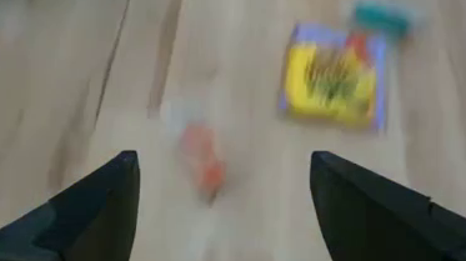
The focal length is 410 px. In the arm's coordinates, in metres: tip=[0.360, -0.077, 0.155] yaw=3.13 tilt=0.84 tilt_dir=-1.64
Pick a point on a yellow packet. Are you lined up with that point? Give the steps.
Yellow packet: at (334, 74)
Going straight down, the gripper lands at: (190, 249)
Error right in the image ≈ 0.107 m
Error up in the image ≈ 0.123 m
Image right, in the arm's axes = (cos(yaw), sin(yaw)) = (cos(3.13), sin(3.13)) = (-1.000, 0.012)
Image up, in the arm's axes = (-sin(yaw), cos(yaw)) = (-0.012, -1.000)
Move = error right × image right + error up × image up = 0.107 × (-1.000, 0.012) + 0.123 × (-0.012, -1.000) = (-0.108, -0.122) m
Target = tip + move = (0.360, -0.077) + (-0.108, -0.122) = (0.252, -0.199) m
Length of the move = √((-0.108)² + (-0.122)²) = 0.163 m
Lined up (within 0.02 m)? 0.163 ≥ 0.02, so no
